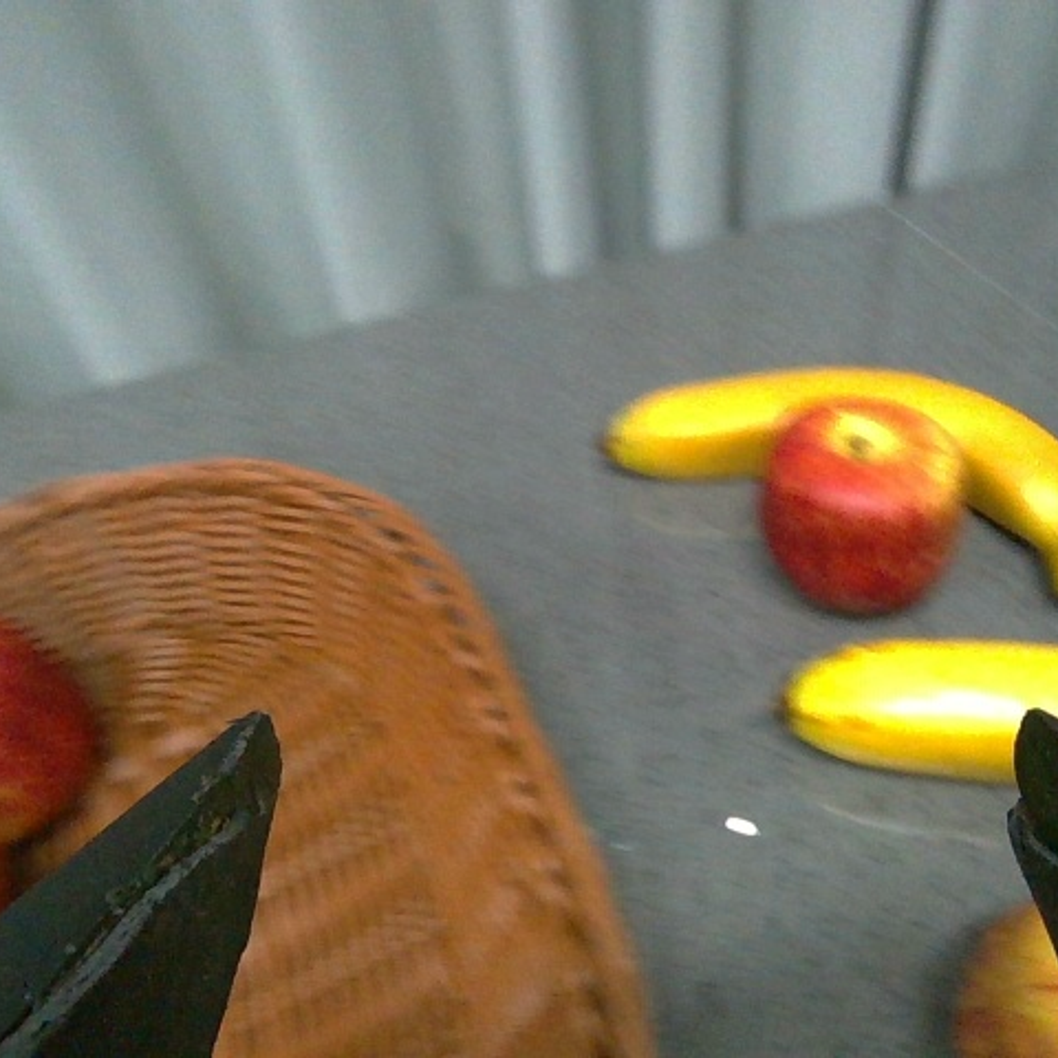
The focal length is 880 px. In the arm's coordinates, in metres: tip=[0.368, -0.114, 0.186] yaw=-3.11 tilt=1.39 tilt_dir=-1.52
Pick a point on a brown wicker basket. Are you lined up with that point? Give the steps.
Brown wicker basket: at (437, 915)
Spot straight below the gripper: (649, 1049)
Gap right in the image ≈ -0.054 m
Gap up in the image ≈ 0.052 m
Image right, in the arm's axes = (cos(yaw), sin(yaw)) = (cos(-3.11), sin(-3.11)) = (-1.000, -0.032)
Image up, in the arm's axes = (-sin(yaw), cos(yaw)) = (0.032, -1.000)
Move = gap right * image right + gap up * image up = -0.054 * (-1.000, -0.032) + 0.052 * (0.032, -1.000) = (0.056, -0.050) m
Goal = tip + move = (0.368, -0.114) + (0.056, -0.050) = (0.424, -0.164) m
Length of the move = sqrt(0.056^2 + (-0.050)^2) = 0.075 m
Lined up (within 0.02 m)? 0.075 >= 0.02, so no
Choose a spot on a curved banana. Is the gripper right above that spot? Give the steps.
Curved banana: at (922, 706)
Spot straight below the gripper: (649, 1049)
Gap right in the image ≈ 0.087 m
Gap up in the image ≈ 0.100 m
Image right, in the arm's axes = (cos(yaw), sin(yaw)) = (cos(-3.11), sin(-3.11)) = (-1.000, -0.032)
Image up, in the arm's axes = (-sin(yaw), cos(yaw)) = (0.032, -1.000)
Move = gap right * image right + gap up * image up = 0.087 * (-1.000, -0.032) + 0.100 * (0.032, -1.000) = (-0.084, -0.103) m
Goal = tip + move = (0.368, -0.114) + (-0.084, -0.103) = (0.284, -0.217) m
Length of the move = sqrt((-0.084)^2 + (-0.103)^2) = 0.133 m
Lined up (within 0.02 m)? 0.133 >= 0.02, so no
